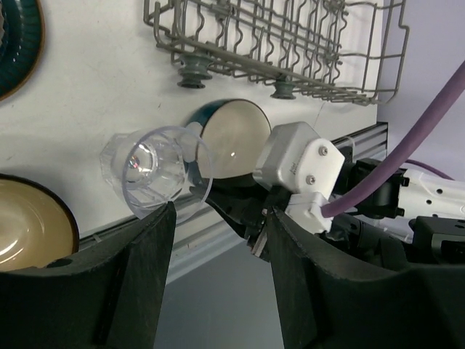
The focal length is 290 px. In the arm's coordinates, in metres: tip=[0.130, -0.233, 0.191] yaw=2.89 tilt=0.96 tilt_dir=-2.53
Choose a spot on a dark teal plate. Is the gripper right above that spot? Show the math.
Dark teal plate: at (25, 17)
Spot straight below the gripper: (105, 166)
Offset right in the image ≈ -0.051 m
Offset up in the image ≈ 0.120 m
Image right, in the arm's axes = (cos(yaw), sin(yaw)) = (cos(2.89), sin(2.89)) = (-0.969, 0.249)
Image up, in the arm's axes = (-sin(yaw), cos(yaw)) = (-0.249, -0.969)
Move = offset right · image right + offset up · image up = -0.051 · (-0.969, 0.249) + 0.120 · (-0.249, -0.969) = (0.020, -0.129) m
New position = tip + move = (0.130, -0.233) + (0.020, -0.129) = (0.150, -0.362) m
Length of the move = √(0.020² + (-0.129)²) = 0.131 m
Lined up (within 0.02 m)? 0.131 ≥ 0.02, so no
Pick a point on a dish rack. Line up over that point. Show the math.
Dish rack: at (325, 50)
Spot straight below the gripper: (105, 166)
Offset right in the image ≈ 0.369 m
Offset up in the image ≈ 0.159 m
Image right, in the arm's axes = (cos(yaw), sin(yaw)) = (cos(2.89), sin(2.89)) = (-0.969, 0.249)
Image up, in the arm's axes = (-sin(yaw), cos(yaw)) = (-0.249, -0.969)
Move = offset right · image right + offset up · image up = 0.369 · (-0.969, 0.249) + 0.159 · (-0.249, -0.969) = (-0.397, -0.062) m
New position = tip + move = (0.130, -0.233) + (-0.397, -0.062) = (-0.267, -0.295) m
Length of the move = √((-0.397)² + (-0.062)²) = 0.402 m
Lined up already (within 0.02 m)? 0.402 ≥ 0.02, so no
